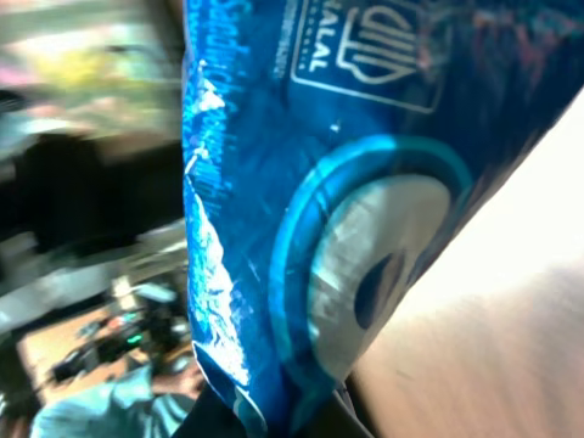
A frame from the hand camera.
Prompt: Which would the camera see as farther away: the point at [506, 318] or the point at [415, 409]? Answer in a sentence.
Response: In terms of distance to the camera, between the point at [506, 318] and the point at [415, 409] the larger belongs to the point at [415, 409].

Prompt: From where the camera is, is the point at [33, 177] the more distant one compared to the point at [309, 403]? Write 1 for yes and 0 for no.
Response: 1

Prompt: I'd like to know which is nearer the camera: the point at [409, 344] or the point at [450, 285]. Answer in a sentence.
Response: From the camera's viewpoint, the closer of the point at [409, 344] and the point at [450, 285] is the point at [450, 285].

